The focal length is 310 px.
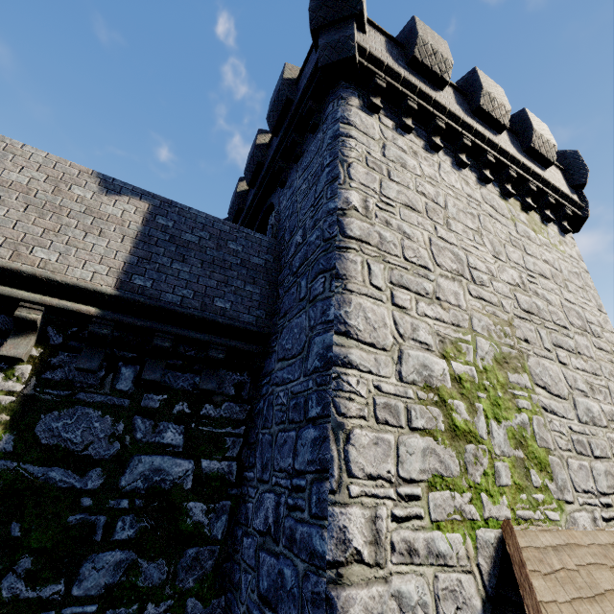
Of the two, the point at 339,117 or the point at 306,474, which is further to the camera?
the point at 339,117

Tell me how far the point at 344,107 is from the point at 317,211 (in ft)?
9.36

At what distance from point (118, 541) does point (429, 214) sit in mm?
8032

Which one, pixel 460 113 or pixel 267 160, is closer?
pixel 460 113

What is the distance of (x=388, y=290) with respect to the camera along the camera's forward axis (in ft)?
16.6

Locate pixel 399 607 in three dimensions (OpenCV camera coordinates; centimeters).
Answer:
(96, 312, 318)

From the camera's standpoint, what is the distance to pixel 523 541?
4.16 m

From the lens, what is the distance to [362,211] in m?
5.57

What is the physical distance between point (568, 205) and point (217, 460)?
13133 millimetres

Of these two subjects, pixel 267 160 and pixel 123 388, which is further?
pixel 267 160

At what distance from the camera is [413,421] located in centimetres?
422

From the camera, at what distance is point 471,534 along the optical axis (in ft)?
12.9

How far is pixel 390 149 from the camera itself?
7.02 metres

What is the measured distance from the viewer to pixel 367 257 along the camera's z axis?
514 cm

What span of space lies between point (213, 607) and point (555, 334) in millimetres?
8675

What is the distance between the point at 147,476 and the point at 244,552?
6.41 ft

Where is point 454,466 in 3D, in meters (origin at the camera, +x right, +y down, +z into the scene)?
(2.03, 2.21, 4.24)

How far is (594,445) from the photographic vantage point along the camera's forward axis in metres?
6.08

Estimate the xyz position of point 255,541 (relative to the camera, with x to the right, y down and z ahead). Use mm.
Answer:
(-746, 3411, 4465)

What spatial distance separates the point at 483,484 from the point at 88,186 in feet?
27.8

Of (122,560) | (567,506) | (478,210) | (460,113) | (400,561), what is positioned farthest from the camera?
(460,113)

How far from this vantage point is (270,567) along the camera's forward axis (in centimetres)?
389

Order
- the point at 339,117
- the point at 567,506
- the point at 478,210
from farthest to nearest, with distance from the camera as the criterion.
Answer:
the point at 478,210 → the point at 339,117 → the point at 567,506
